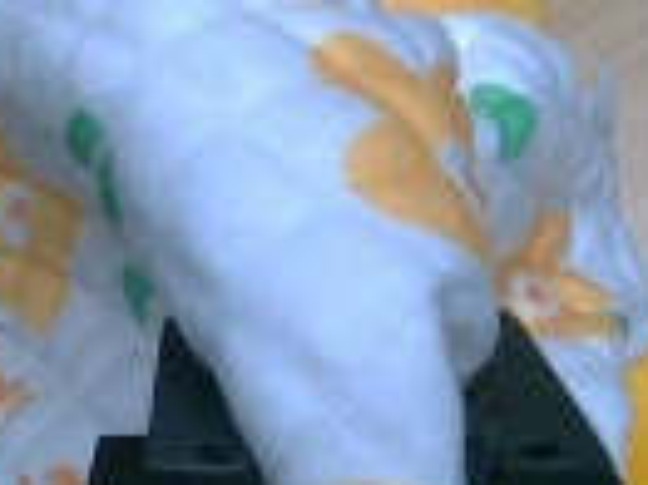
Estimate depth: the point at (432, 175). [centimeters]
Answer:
9.1
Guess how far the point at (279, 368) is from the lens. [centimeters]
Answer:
8.1
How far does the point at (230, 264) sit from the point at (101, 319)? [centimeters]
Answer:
4.7
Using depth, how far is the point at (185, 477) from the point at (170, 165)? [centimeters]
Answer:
2.7
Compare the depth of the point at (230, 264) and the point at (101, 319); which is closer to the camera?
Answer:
point at (230, 264)
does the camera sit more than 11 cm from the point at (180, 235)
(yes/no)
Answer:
no
